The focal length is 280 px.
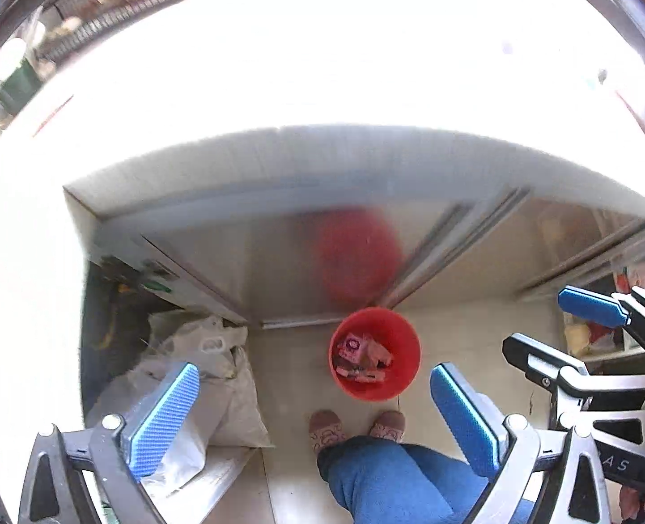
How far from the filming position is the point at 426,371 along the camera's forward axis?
0.763 meters

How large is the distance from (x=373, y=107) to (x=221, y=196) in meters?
0.110

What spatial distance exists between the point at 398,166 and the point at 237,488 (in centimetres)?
92.8

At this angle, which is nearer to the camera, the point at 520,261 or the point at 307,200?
the point at 307,200

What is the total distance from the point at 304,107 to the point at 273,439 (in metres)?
0.829

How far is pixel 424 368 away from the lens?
2.513 feet

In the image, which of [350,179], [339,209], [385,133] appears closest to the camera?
[385,133]

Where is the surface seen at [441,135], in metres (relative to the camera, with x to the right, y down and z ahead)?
(0.063, -0.068, 0.124)

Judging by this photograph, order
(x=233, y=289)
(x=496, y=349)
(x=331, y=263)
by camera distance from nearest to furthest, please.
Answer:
(x=331, y=263) → (x=233, y=289) → (x=496, y=349)

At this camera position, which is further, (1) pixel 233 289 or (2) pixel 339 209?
(1) pixel 233 289

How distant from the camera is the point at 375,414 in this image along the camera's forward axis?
71.4 centimetres

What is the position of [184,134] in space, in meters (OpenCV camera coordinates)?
(-0.065, -0.063, 0.109)

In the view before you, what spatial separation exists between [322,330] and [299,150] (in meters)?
0.713

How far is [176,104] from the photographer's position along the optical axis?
0.109 m

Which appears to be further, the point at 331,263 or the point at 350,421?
the point at 350,421

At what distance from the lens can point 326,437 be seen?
64.0cm

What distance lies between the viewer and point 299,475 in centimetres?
63.4

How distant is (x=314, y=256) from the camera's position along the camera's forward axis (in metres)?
0.318

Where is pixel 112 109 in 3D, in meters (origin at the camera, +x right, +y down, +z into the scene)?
(-0.131, -0.101, 0.115)

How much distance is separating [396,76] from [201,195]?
13.7 centimetres

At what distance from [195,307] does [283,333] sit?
13.90 inches

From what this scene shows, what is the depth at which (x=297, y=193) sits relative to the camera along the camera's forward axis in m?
0.178

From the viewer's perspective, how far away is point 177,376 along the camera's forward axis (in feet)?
0.274
